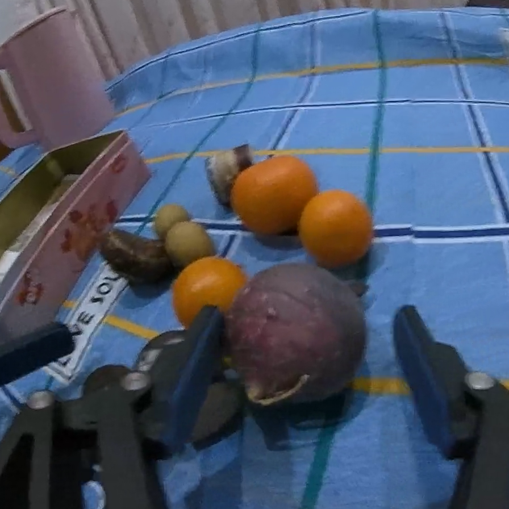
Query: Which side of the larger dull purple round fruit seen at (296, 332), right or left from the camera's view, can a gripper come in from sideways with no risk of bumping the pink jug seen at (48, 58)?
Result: right
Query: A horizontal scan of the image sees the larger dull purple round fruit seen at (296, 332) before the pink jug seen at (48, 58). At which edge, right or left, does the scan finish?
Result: left
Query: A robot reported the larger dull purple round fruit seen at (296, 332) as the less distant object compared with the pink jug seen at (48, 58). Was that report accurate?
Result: yes
